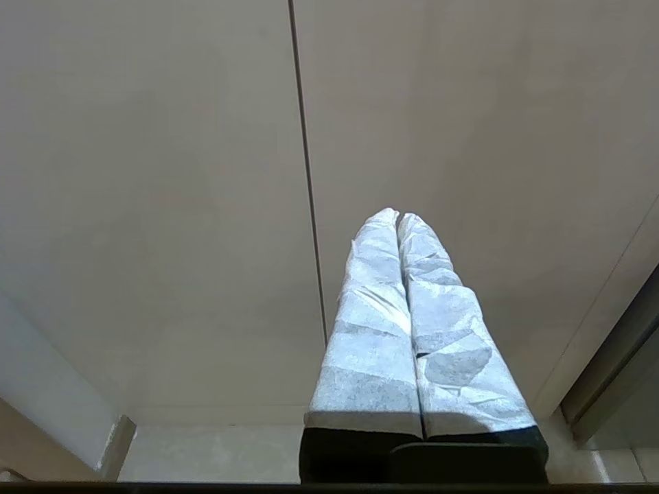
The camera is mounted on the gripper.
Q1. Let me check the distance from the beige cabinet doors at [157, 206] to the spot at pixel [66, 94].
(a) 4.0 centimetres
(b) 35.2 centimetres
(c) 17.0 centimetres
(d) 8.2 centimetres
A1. c

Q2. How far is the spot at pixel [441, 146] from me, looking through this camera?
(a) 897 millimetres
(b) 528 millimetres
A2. b

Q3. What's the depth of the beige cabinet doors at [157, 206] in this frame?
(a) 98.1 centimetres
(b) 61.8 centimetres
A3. b

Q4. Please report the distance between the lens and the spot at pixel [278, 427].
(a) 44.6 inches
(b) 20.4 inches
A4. a

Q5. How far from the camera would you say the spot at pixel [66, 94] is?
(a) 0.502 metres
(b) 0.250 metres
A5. a

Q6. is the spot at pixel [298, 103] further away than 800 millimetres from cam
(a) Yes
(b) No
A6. b

